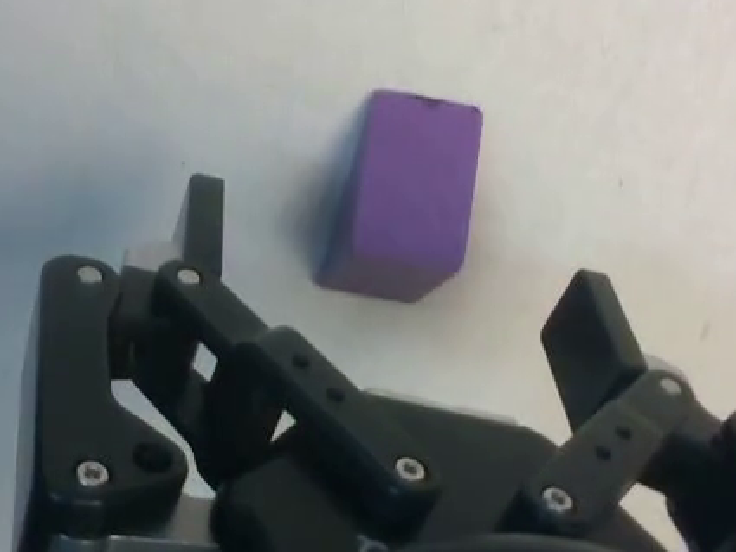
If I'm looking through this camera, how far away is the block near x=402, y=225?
10.2 inches
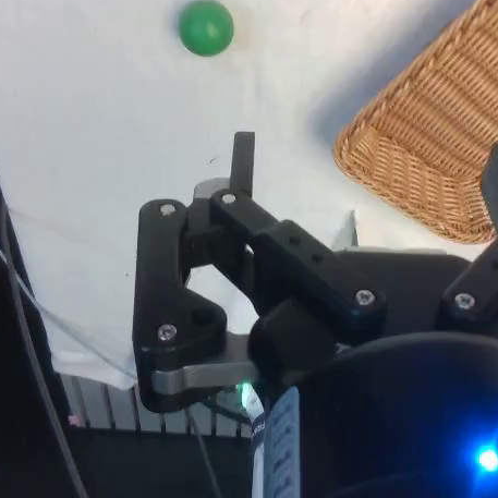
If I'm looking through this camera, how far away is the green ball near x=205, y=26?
20.5 inches
